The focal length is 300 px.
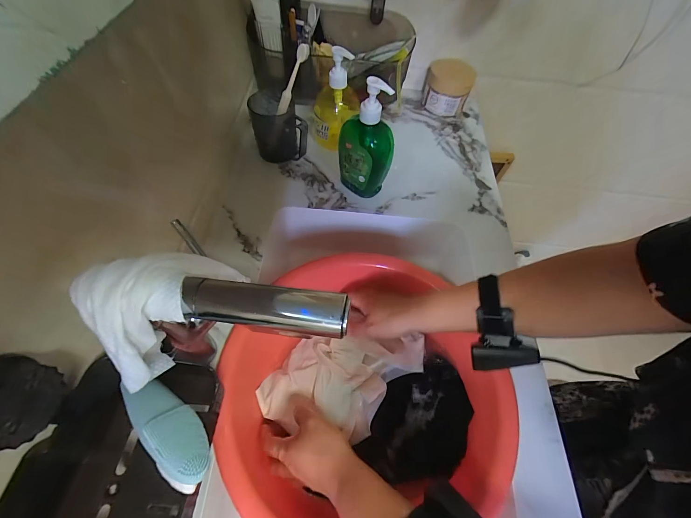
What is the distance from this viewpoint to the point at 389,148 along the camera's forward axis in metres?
0.47

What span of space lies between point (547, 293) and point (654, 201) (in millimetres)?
968

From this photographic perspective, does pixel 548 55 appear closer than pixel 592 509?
No

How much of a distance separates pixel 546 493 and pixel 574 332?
0.644 feet

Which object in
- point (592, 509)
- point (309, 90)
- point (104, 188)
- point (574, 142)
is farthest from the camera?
point (574, 142)

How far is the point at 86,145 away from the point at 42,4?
0.52m

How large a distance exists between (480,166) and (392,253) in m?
0.25

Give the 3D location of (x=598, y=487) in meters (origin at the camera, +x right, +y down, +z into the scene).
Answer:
(0.287, 0.258, 0.345)

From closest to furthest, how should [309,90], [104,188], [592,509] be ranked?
[592,509] < [104,188] < [309,90]

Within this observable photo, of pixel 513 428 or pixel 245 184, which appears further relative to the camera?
pixel 245 184

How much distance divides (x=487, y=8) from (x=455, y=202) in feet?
1.25

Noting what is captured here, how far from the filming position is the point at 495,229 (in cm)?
53.9

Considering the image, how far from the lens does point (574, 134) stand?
789 mm

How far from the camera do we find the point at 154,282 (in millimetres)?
209

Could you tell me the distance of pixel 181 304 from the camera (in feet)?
0.69

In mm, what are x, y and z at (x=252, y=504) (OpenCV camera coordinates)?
(-94, 247, 307)

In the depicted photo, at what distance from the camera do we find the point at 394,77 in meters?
0.61

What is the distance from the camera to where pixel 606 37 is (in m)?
0.60

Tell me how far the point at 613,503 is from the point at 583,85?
777 mm

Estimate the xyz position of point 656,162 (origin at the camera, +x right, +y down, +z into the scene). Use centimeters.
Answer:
(86.4, -26.9, 84.7)

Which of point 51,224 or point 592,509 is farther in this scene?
point 51,224

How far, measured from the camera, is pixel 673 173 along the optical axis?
85.9cm

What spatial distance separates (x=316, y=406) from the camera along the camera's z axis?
0.42m
